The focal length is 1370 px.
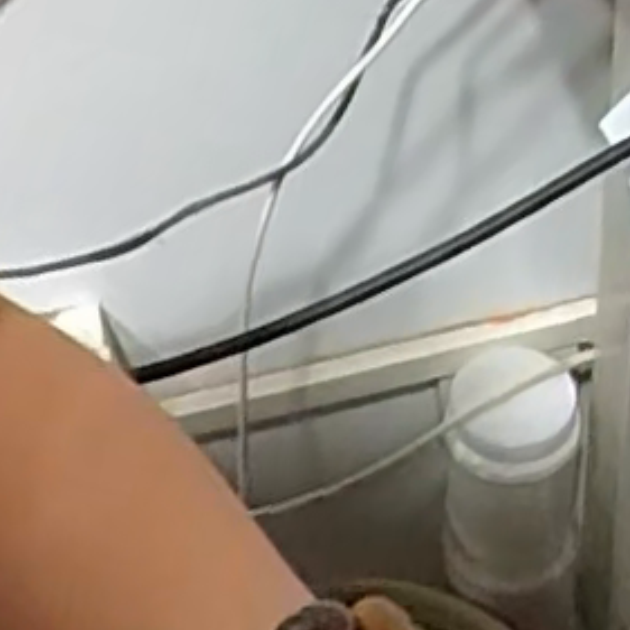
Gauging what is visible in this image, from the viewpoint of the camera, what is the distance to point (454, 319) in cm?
79.5

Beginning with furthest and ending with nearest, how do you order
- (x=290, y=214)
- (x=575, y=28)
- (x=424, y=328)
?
1. (x=424, y=328)
2. (x=290, y=214)
3. (x=575, y=28)

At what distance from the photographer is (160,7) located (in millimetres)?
620

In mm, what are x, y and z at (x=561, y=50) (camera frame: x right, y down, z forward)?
(118, -127, 650)

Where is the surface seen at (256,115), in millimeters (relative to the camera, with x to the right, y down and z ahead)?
(-28, -97, 669)

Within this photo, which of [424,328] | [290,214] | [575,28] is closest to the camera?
[575,28]

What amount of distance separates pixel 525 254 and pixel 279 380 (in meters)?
0.158

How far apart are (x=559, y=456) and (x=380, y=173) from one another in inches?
7.41

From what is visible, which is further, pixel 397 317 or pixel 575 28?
pixel 397 317

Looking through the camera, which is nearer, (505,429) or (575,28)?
(575,28)

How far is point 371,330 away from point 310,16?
0.208m

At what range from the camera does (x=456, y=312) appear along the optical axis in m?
0.792

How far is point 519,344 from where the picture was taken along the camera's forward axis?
788 mm

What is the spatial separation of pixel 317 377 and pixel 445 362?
0.245ft

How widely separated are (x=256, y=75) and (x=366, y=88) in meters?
0.055

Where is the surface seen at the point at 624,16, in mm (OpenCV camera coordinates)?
(143, -138, 623)

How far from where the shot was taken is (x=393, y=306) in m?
0.773

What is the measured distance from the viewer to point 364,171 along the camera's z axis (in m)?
0.709

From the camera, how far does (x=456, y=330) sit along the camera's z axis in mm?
800

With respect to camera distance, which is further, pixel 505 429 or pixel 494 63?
pixel 505 429

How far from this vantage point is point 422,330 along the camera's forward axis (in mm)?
796

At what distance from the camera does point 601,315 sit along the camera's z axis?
2.657ft

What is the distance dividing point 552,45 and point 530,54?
0.038 feet
